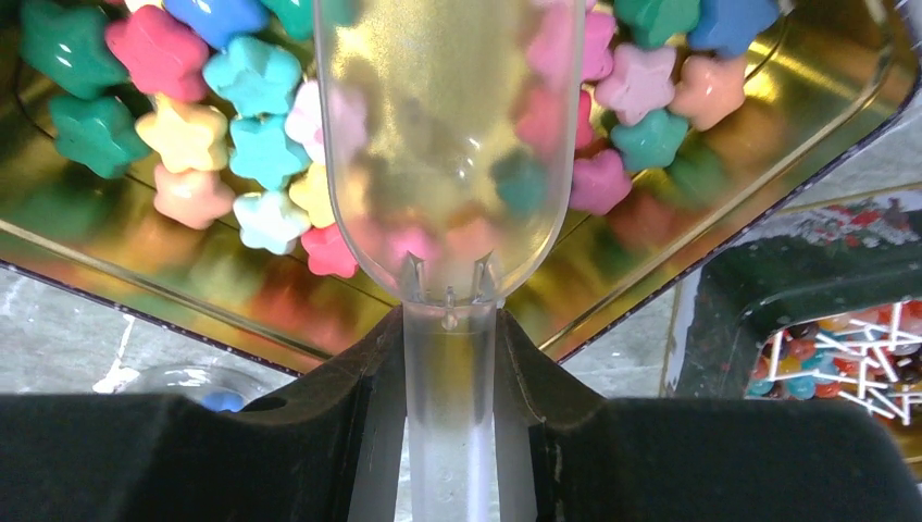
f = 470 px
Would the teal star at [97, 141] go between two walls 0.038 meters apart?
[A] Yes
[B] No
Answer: A
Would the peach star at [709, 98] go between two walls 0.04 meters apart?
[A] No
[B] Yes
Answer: B
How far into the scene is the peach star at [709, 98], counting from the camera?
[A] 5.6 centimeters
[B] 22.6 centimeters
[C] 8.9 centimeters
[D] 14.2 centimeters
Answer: D
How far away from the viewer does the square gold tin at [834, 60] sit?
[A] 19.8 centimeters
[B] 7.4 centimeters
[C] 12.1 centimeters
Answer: C
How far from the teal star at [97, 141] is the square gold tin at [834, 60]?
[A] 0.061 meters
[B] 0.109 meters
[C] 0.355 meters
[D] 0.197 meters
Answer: D
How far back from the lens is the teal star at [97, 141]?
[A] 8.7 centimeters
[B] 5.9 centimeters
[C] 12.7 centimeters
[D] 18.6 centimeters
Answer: C
